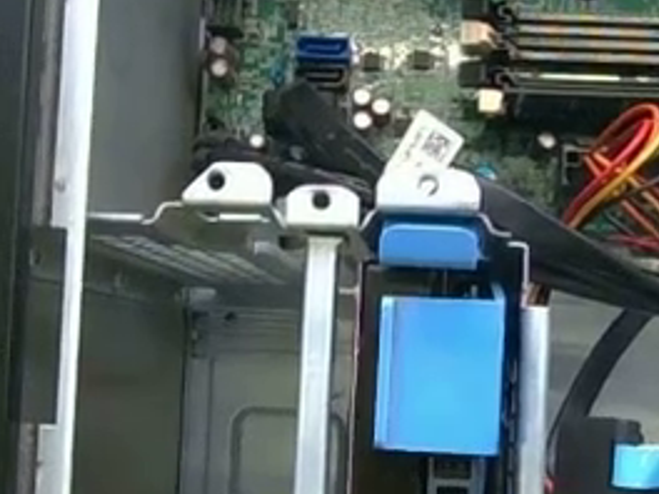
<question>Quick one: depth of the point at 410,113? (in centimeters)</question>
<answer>31.4cm</answer>
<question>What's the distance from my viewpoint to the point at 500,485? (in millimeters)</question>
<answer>170mm</answer>
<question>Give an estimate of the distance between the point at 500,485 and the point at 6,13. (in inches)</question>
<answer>4.4in</answer>
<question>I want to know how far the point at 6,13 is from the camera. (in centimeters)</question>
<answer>16.3cm</answer>
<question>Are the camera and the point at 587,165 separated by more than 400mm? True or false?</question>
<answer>false</answer>
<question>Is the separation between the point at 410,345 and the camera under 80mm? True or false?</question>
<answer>false</answer>
